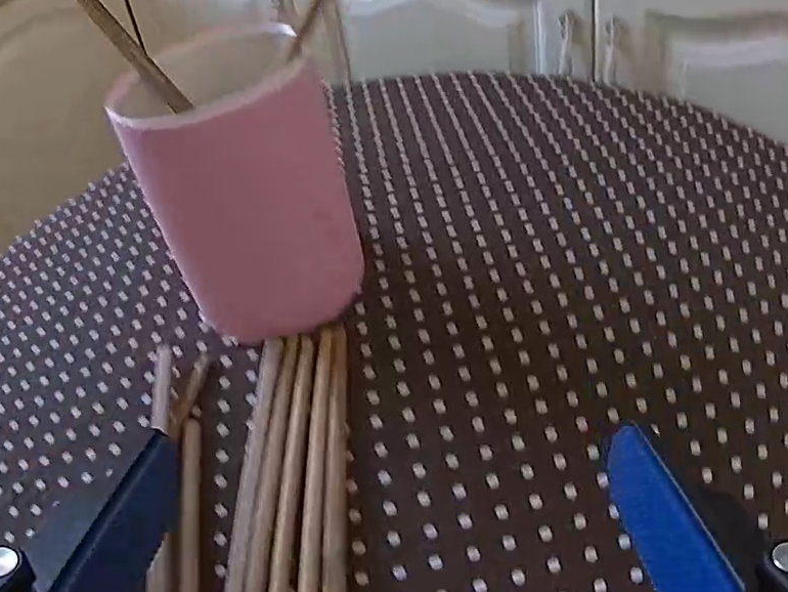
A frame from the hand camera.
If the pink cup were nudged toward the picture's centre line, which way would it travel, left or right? right
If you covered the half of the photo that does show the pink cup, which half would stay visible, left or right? right
